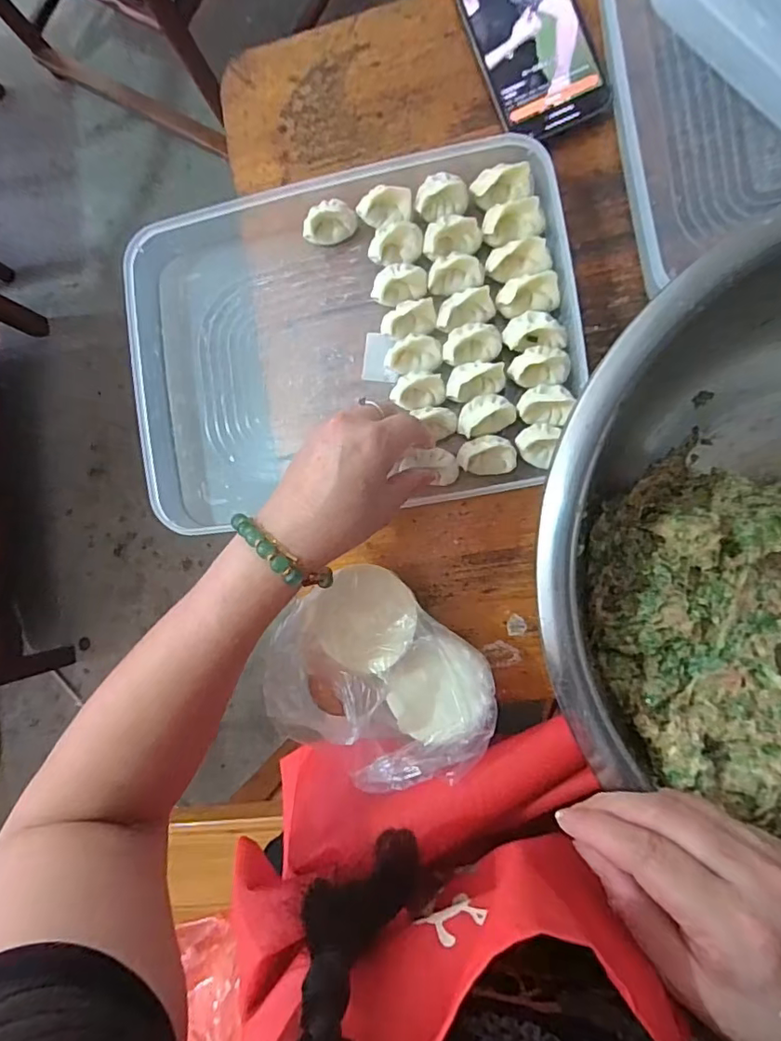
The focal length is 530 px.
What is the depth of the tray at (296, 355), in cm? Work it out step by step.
Edge pixels: (131, 385), (574, 269)
True span ≈ 36.0 cm
Apparent span = √((574 - 131)² + (385 - 269)²) = 458 px
Distance = focal length × true span / apparent span = 530 × 36.0 / 458 = 41.7 cm
